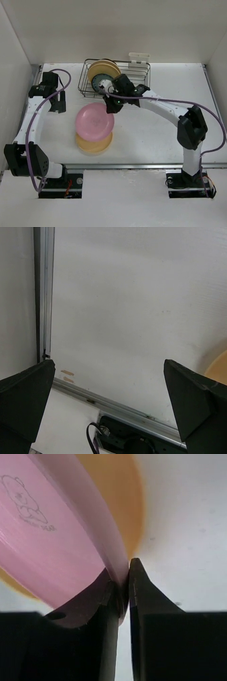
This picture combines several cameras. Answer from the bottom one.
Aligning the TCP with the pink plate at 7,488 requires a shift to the left.
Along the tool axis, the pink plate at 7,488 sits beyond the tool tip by 31 mm.
